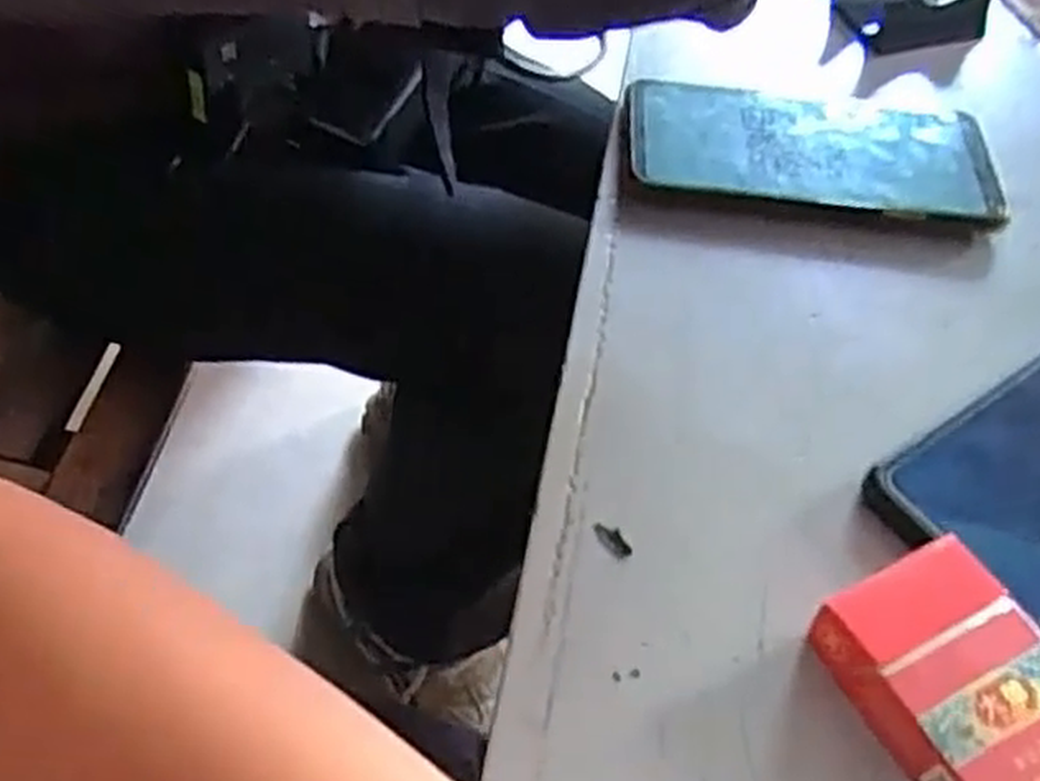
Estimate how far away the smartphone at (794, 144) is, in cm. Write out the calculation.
Edges: (625, 130), (997, 172)
Real size across the line of sight: about 16.5 cm
Size in the image = sqrt((997 - 625)^2 + (172 - 130)^2) = 374 px
Focal length: about 1030 px
Distance = focal length * real size / size in the image = 1030 * 16.5 / 374 = 45.4 cm
